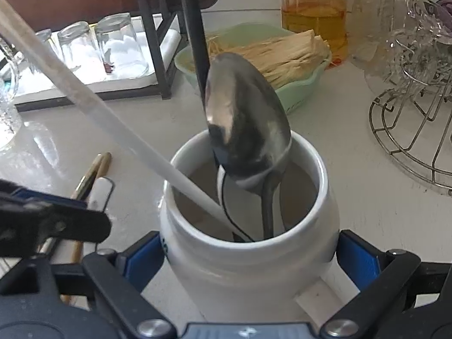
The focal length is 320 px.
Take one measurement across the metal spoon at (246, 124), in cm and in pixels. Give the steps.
Actual span ≈ 6.0 cm
Edge pixels: (225, 53), (272, 207)
Apparent span = sqrt((272 - 225)^2 + (207 - 53)^2) = 161 px
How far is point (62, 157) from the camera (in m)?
0.321
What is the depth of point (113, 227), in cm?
25.7
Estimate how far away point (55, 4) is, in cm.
36.6
